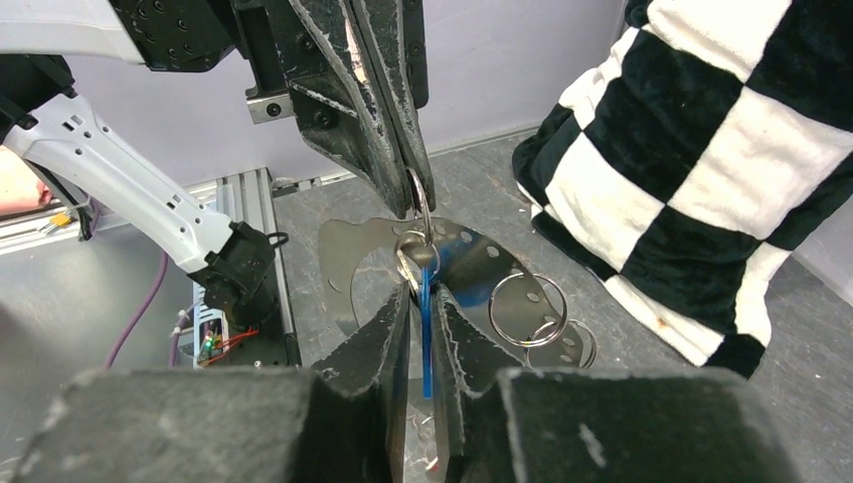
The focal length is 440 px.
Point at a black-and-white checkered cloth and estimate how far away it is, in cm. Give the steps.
Pixel: (682, 166)
Edges: (610, 56), (822, 220)
Span in pixels = √((822 - 610)² + (220 - 56)²) = 268 px
Physical span ≈ 32.1 cm
Distance = focal length · physical span / span in pixels = 440 · 32.1 / 268 = 52.7 cm
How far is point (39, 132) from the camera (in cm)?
36.6
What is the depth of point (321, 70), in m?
0.168
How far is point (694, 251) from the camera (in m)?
0.514
